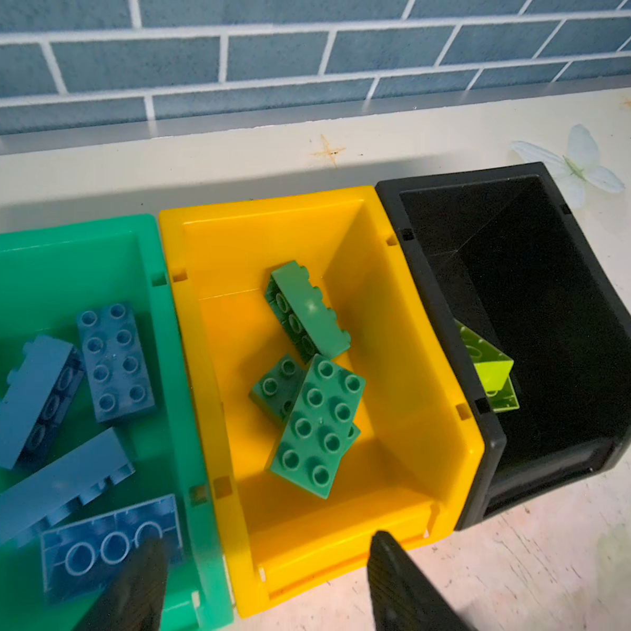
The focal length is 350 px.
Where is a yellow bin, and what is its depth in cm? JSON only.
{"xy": [294, 537], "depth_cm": 18.0}
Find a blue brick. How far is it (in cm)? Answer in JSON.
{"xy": [28, 415], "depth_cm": 17.7}
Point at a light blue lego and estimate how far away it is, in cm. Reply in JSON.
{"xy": [108, 334], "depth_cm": 20.7}
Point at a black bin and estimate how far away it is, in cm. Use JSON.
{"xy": [505, 268], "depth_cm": 25.3}
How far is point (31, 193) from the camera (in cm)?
25.4
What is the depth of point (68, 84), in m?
0.267
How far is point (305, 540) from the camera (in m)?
0.172
